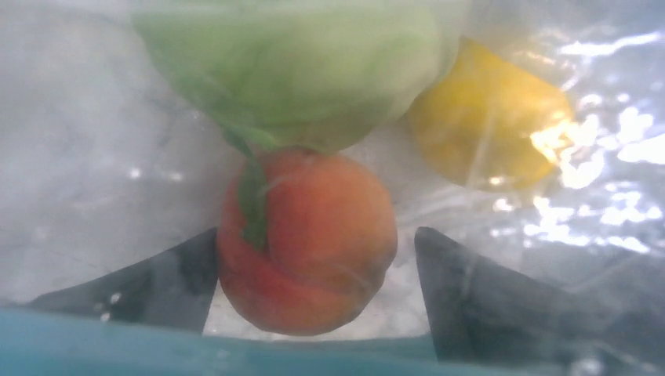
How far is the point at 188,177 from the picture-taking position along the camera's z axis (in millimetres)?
153

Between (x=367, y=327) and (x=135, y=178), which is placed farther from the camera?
(x=367, y=327)

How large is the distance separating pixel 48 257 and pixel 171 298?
0.291 ft

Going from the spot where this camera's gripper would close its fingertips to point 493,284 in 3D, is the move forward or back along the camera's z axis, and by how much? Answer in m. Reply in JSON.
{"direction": "back", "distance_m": 0.064}

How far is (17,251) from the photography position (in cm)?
14.1

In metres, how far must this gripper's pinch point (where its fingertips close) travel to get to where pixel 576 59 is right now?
0.19

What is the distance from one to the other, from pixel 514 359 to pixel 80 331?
86 millimetres

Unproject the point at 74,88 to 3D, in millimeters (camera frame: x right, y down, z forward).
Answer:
(-99, -39, 127)

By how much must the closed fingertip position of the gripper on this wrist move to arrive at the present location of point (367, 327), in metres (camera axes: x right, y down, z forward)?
(0.029, 0.073, 0.079)

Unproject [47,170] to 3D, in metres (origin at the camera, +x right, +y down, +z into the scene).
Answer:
(-0.115, -0.009, 0.134)

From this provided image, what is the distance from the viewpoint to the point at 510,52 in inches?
7.29

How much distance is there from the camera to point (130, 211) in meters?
0.15

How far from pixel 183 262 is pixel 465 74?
0.13 metres

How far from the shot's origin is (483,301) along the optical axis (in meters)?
0.08

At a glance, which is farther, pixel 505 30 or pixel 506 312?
pixel 505 30

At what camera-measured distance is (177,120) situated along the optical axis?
143 millimetres

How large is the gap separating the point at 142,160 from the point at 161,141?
0.01 m

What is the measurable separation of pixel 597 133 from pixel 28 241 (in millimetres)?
332

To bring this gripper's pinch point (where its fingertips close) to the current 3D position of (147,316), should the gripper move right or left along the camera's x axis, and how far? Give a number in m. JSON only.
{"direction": "left", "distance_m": 0.041}

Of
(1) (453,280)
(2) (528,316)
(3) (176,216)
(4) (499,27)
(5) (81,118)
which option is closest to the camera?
(2) (528,316)

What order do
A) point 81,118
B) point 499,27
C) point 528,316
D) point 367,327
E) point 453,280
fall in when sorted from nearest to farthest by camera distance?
point 528,316, point 453,280, point 81,118, point 499,27, point 367,327

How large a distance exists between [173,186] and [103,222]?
0.03 metres

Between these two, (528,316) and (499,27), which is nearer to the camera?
(528,316)

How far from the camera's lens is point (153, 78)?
13.5cm

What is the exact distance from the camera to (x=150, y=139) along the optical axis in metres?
0.14

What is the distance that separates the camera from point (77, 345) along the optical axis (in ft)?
0.21

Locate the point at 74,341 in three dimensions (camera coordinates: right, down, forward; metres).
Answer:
(-0.048, 0.028, 0.062)
